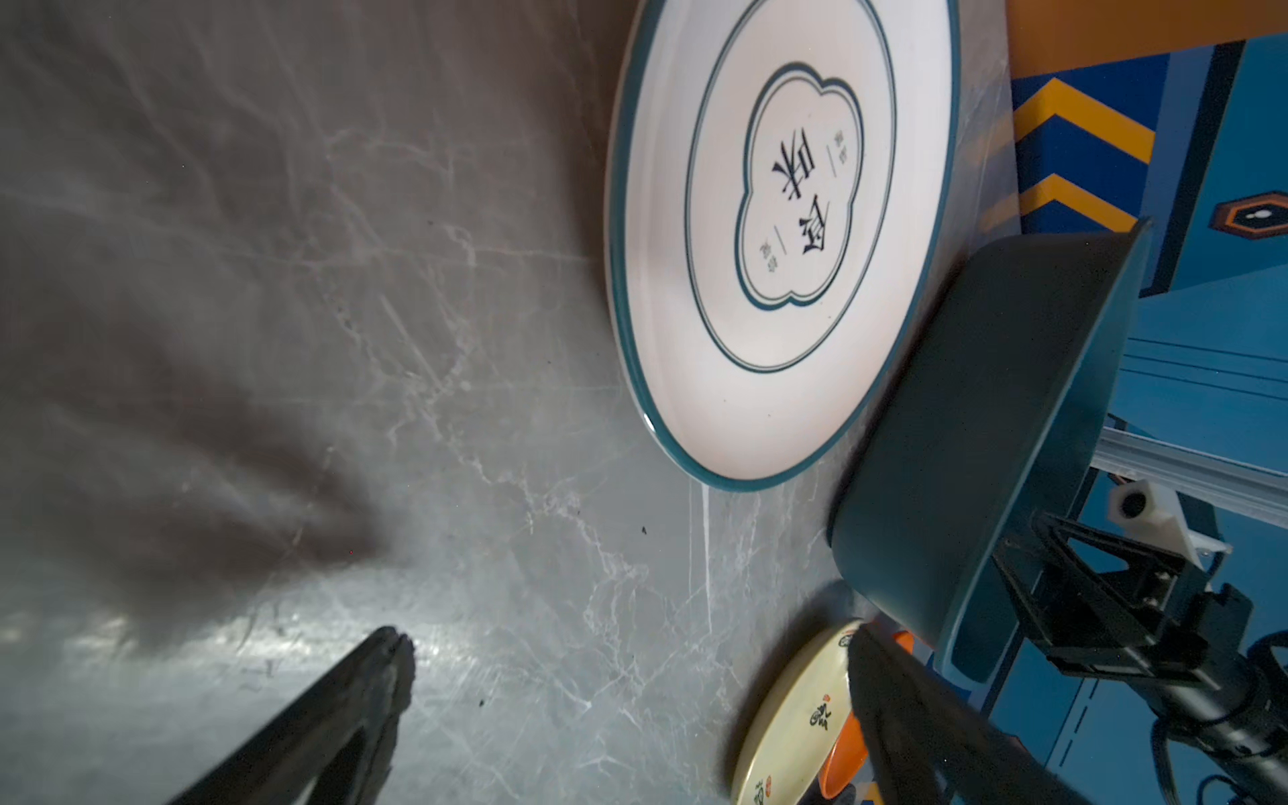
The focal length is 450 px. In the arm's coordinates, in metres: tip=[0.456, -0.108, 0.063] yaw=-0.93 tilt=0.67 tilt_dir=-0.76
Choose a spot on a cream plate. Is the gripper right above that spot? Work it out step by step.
Cream plate: at (785, 115)
Going straight down, the gripper lands at: (518, 534)
Gap right in the image ~ 0.097 m
Gap up in the image ~ 0.108 m
Image right, in the arm's axes = (cos(yaw), sin(yaw)) = (cos(-0.93), sin(-0.93)) = (0.598, -0.802)
Image up, in the arm's axes = (-sin(yaw), cos(yaw)) = (0.802, 0.598)
Move = gap right * image right + gap up * image up = 0.097 * (0.598, -0.802) + 0.108 * (0.802, 0.598) = (0.145, -0.013) m
Goal = tip + move = (0.456, -0.108) + (0.145, -0.013) = (0.601, -0.121) m
Length of the move = sqrt(0.145**2 + (-0.013)**2) = 0.146 m
Lined up (within 0.02 m)? 0.146 >= 0.02, so no
